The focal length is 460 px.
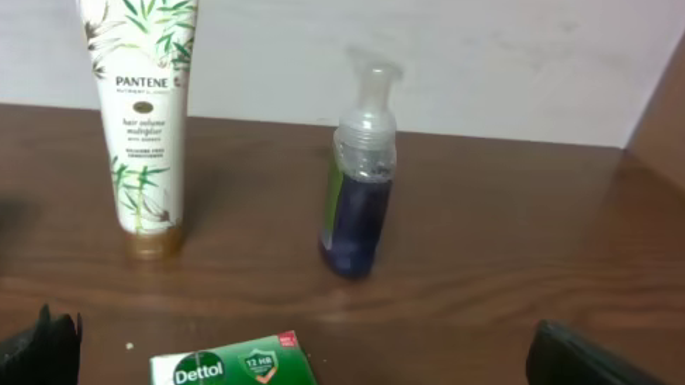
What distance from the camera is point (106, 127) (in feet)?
0.978

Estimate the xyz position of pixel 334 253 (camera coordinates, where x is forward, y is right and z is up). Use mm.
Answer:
(359, -8, -48)

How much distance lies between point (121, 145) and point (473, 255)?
30.3 centimetres

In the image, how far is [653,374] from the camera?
0.331m

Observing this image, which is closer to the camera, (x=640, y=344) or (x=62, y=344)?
(x=62, y=344)

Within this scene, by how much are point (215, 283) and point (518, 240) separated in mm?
284

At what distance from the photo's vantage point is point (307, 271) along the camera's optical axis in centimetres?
36.2

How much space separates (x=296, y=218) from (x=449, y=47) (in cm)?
32.0

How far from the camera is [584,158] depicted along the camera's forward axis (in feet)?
2.137

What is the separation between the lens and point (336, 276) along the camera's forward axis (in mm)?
363

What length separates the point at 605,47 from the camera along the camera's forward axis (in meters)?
0.620

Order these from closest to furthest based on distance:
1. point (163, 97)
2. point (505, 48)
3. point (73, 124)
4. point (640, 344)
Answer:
point (163, 97)
point (640, 344)
point (73, 124)
point (505, 48)

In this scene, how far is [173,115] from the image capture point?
298 mm

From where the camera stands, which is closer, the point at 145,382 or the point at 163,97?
the point at 145,382

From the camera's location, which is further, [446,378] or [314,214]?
[314,214]

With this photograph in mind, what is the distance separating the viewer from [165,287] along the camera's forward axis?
0.323m

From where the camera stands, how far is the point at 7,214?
36.2 cm

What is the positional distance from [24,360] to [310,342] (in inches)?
9.60

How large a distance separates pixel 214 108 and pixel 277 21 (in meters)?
0.140

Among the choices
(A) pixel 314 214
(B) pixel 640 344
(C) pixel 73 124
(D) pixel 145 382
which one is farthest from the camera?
(C) pixel 73 124

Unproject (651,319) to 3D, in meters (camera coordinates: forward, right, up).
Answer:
(0.380, 0.242, -0.100)

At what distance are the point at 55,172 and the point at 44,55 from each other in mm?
192

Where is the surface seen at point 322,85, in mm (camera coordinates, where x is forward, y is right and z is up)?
(591, -27, 140)
